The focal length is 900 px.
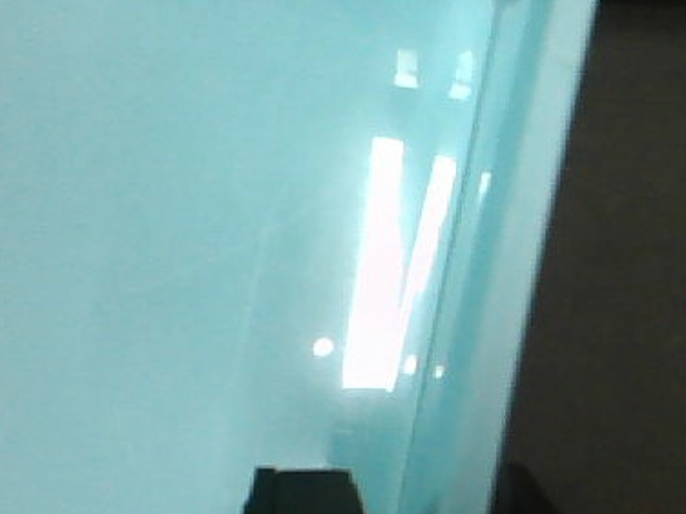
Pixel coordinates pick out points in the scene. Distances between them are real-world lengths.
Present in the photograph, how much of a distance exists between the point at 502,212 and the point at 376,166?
6.9 centimetres

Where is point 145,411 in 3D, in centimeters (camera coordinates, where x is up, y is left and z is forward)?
(-2.9, 3.7, 16.9)

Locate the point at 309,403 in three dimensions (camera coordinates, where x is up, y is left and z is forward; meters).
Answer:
(-0.027, 0.006, 0.164)

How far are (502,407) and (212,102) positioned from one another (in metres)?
0.101

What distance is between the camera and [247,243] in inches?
6.76

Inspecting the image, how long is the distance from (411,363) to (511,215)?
64 millimetres

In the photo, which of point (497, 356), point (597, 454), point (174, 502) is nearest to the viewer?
point (497, 356)

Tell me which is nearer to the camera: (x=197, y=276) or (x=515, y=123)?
(x=515, y=123)

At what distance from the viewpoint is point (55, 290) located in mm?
173

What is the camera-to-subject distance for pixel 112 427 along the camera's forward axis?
16.9 cm

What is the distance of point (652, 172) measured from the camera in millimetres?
612

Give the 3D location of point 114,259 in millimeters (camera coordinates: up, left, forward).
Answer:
(-1, 43, 173)

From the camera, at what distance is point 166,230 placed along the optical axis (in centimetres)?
17.3

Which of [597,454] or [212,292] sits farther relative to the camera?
[597,454]

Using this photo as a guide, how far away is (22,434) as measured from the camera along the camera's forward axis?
0.553 feet

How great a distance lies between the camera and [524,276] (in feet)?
0.328

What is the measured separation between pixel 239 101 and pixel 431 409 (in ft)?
0.251

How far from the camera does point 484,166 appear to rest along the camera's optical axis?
14.7cm

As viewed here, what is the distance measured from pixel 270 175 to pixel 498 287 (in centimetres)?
8.0

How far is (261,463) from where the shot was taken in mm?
165

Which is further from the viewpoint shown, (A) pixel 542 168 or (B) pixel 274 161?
(B) pixel 274 161

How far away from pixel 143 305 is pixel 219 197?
0.025 m

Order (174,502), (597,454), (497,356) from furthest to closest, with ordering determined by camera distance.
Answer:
1. (597,454)
2. (174,502)
3. (497,356)
